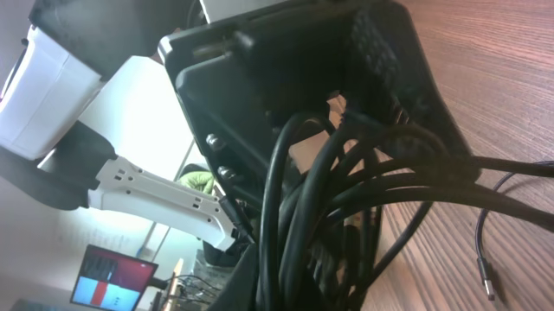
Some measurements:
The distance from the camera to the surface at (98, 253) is 139.4 cm.
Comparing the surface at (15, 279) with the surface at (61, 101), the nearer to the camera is the surface at (61, 101).
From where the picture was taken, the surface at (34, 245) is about 305.4 cm away.
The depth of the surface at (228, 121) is 9.6 cm.
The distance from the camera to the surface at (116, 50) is 18.6 cm.
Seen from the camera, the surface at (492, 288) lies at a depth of 23.8 cm.
